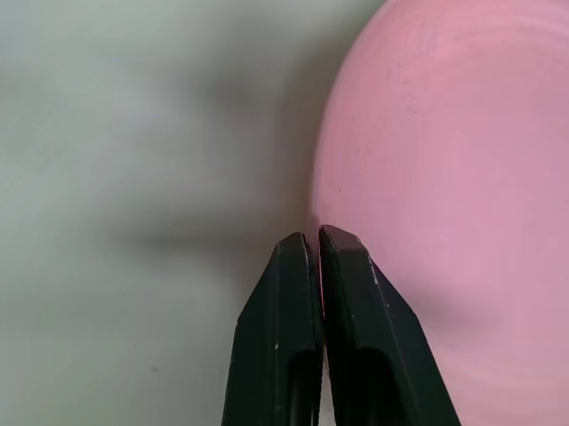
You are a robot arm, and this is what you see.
est. distance the surface at (131, 187) to the surface at (247, 13):
85 mm
the surface at (349, 188) z-depth:
111 mm
the surface at (116, 145) depth:
125 mm
nearer to lens (the surface at (348, 409) / the surface at (433, 45)):
the surface at (348, 409)
the surface at (247, 13) depth value:
143 mm
real distance the surface at (349, 188) to the surface at (279, 265):
48 mm
